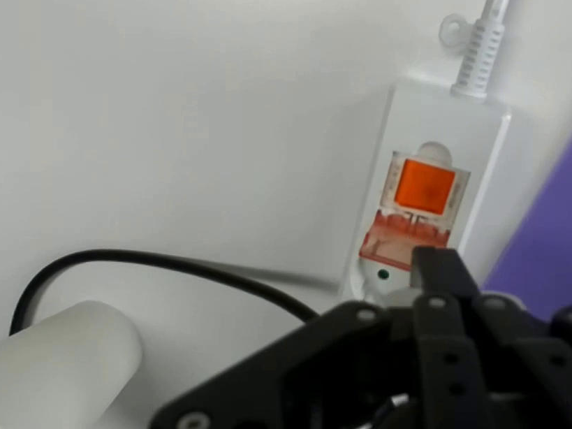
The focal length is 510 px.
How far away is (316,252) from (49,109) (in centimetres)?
17.1

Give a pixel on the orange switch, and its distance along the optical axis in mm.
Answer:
(424, 186), 211 mm

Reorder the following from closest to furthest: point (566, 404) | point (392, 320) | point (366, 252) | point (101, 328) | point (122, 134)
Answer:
point (566, 404) < point (392, 320) < point (366, 252) < point (122, 134) < point (101, 328)

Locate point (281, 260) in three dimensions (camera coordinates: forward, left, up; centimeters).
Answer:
(28.9, 0.2, -2.6)

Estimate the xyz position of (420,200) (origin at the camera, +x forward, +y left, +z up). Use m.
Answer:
(0.213, -0.057, 0.006)

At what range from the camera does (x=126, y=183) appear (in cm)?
30.7

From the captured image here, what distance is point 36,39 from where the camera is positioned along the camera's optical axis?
11.65 inches

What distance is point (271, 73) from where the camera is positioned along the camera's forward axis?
0.839 ft

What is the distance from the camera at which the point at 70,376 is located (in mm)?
283

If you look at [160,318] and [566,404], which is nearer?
[566,404]

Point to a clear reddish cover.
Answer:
(401, 244)

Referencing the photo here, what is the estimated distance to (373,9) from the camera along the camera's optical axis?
229 mm

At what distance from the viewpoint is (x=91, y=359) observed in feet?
0.983

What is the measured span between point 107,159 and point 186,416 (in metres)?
0.241

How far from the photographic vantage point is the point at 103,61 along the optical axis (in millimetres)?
286

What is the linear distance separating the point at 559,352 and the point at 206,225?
0.744 feet

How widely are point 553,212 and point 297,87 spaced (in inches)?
5.38

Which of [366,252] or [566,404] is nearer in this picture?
[566,404]

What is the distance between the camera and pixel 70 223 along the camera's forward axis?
1.086 feet
